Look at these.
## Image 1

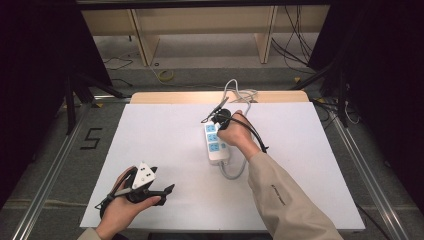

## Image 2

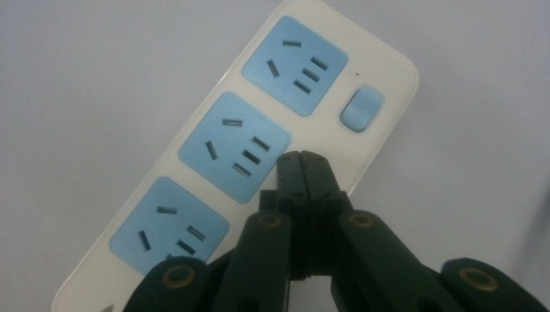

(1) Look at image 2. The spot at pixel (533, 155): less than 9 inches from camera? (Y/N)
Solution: Y
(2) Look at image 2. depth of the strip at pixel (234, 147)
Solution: 4.3 inches
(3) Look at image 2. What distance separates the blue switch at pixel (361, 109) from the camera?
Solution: 4.2 inches
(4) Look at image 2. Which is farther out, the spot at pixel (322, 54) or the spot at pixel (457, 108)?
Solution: The spot at pixel (457, 108)
